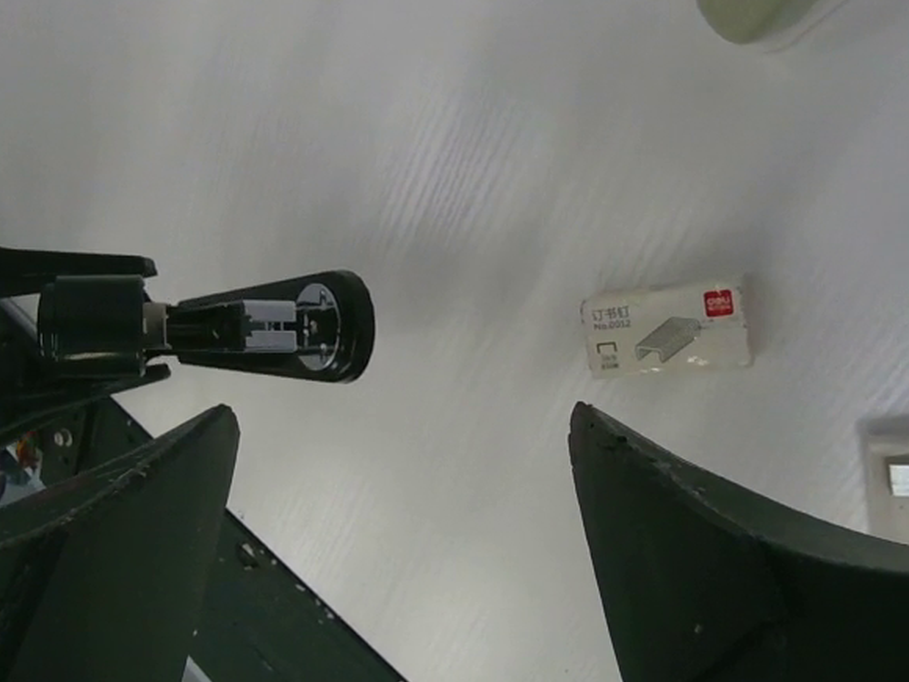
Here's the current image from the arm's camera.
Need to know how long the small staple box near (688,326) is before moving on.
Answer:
~5.2cm
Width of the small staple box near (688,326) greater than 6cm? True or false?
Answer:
False
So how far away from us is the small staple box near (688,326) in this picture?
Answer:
~20.7cm
